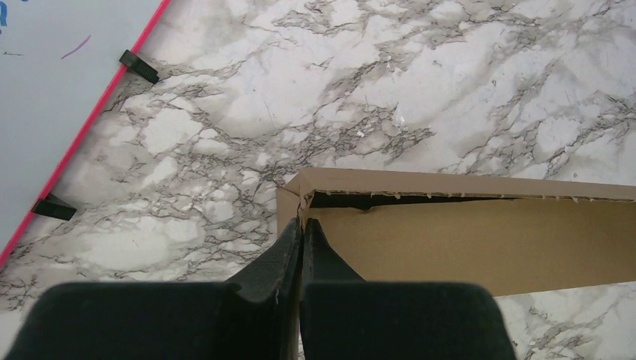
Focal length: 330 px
**Question:** For this image, determine the depth of pixel 46,250. Report lengths in cm. Use a full sentence.
**Answer:** By my estimate, pixel 46,250 is 31.0 centimetres from the camera.

**Question:** For this image, determine the depth of pixel 582,154. Report lengths in cm. Use a full sentence.
**Answer:** By my estimate, pixel 582,154 is 42.4 centimetres from the camera.

**Question:** For this image, determine the depth of pixel 34,253. Report lengths in cm. Use a full sentence.
**Answer:** By my estimate, pixel 34,253 is 30.8 centimetres from the camera.

**Question:** For this image, determine the depth of pixel 615,164. Report lengths in cm. Use a full sentence.
**Answer:** By my estimate, pixel 615,164 is 43.4 centimetres from the camera.

**Question:** For this image, determine the depth of pixel 538,84. Report lengths in cm. Use a full sentence.
**Answer:** By my estimate, pixel 538,84 is 41.0 centimetres from the camera.

**Question:** For this image, determine the depth of pixel 137,93. Report lengths in cm. Use a full sentence.
**Answer:** By my estimate, pixel 137,93 is 32.4 centimetres from the camera.

**Question:** is pixel 167,149 further away than 62 centimetres from cam
**Answer:** no

**Question:** If I drew a straight line from pixel 538,84 to pixel 137,93, how long would it be? Report lengths in cm. Use a full sentence.
**Answer:** A straight line from pixel 538,84 to pixel 137,93 would be 47.1 centimetres long.

